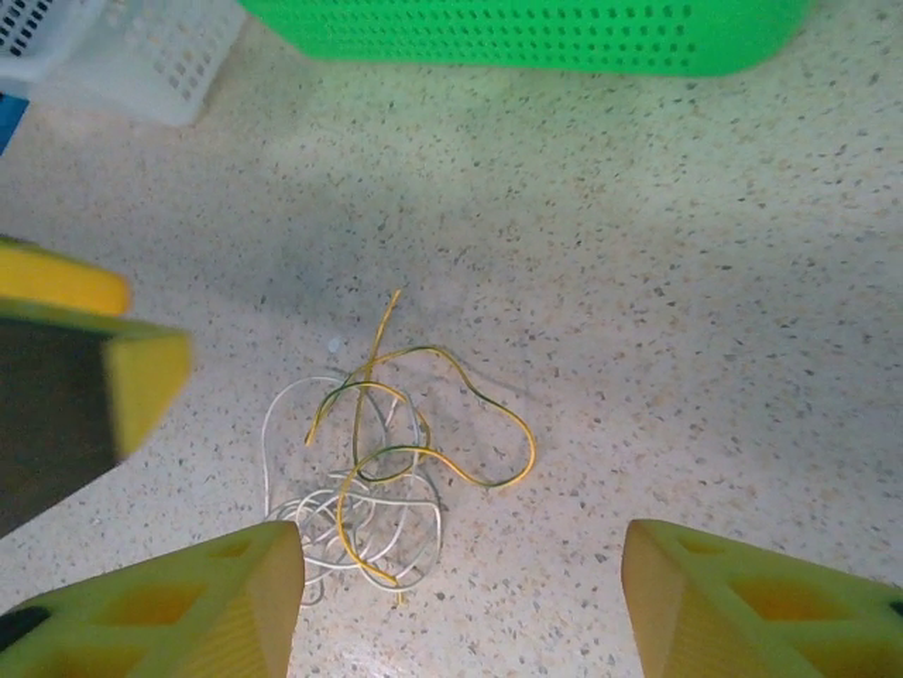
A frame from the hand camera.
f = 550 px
If you faced the camera, which of your ears, left or right, would be farther from the green basket near 615,36?

right

Assuming grippers parked at each side edge of the image and the closer one picks things up, will the left gripper pick up the white basket near 143,60?

yes

If you were moving the green basket near 615,36 instead, would you move it left or right, as the camera sees it, to put it dead centre?

left

